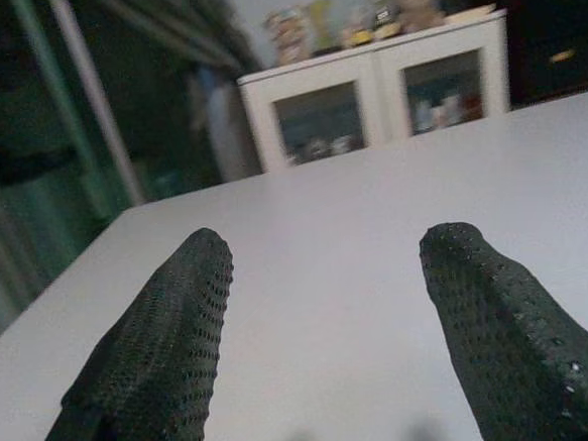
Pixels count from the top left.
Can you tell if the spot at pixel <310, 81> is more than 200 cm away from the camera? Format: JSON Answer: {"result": false}
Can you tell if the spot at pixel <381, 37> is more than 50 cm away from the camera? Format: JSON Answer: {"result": true}
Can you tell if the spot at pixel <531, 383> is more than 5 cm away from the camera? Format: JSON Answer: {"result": true}
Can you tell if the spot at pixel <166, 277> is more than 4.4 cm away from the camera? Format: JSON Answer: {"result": true}
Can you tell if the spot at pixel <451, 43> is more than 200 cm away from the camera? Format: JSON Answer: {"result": false}
